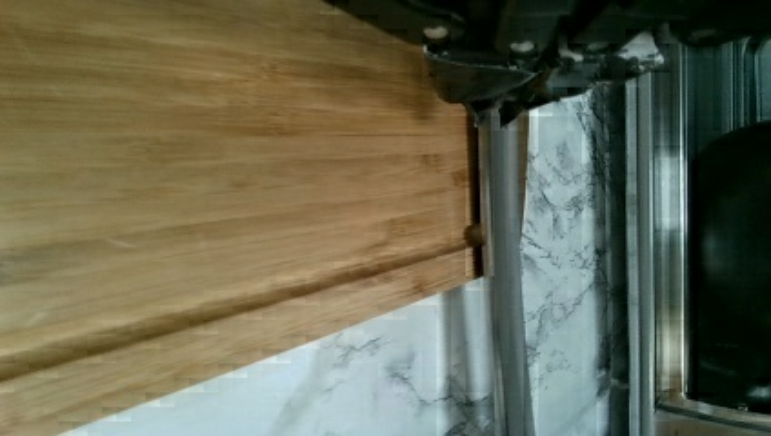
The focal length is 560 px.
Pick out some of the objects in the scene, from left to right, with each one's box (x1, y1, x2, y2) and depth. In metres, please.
- wooden cutting board: [0, 0, 475, 434], 0.140 m
- stainless steel sink: [626, 42, 771, 436], 0.462 m

